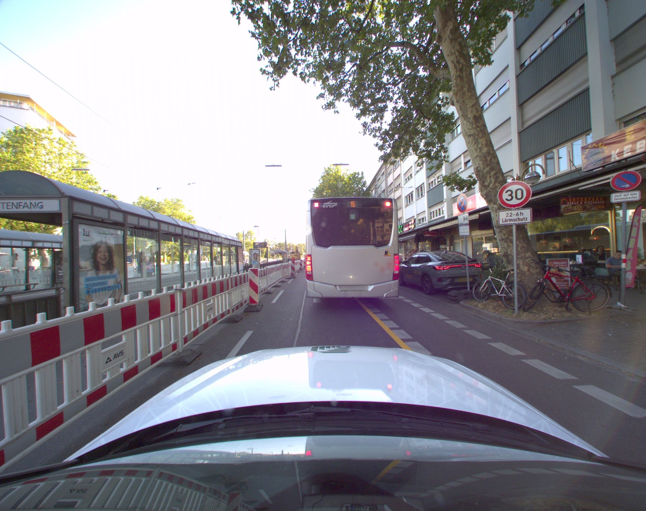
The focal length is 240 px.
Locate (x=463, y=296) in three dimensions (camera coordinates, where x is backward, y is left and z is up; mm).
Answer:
(-7405, -4172, -1290)

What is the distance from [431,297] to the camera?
8.44 m

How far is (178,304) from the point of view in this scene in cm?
357

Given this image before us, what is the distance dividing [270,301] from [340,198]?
405 cm

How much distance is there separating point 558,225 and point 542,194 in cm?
1018

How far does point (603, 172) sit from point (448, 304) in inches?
224

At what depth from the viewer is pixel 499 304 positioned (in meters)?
6.12

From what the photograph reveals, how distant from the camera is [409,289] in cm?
1034

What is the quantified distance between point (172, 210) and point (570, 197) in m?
73.2

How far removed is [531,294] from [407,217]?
24801 mm

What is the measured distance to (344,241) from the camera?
6390 millimetres

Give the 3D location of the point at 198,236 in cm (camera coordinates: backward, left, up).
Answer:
(-1010, 539, 73)

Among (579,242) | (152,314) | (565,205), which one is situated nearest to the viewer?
(152,314)

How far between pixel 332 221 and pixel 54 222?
22.1 feet

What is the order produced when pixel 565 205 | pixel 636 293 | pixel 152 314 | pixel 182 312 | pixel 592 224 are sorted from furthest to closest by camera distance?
pixel 592 224 > pixel 565 205 > pixel 636 293 > pixel 182 312 > pixel 152 314

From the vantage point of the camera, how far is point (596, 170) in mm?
6914

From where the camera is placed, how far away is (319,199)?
6439mm

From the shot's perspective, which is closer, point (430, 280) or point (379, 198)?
point (379, 198)

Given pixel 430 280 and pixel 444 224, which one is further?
pixel 444 224

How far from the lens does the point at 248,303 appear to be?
763 centimetres

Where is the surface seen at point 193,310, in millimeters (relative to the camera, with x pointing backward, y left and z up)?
(-4038, 2245, -931)

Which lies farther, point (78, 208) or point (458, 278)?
point (458, 278)

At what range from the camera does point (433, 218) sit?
22189 mm
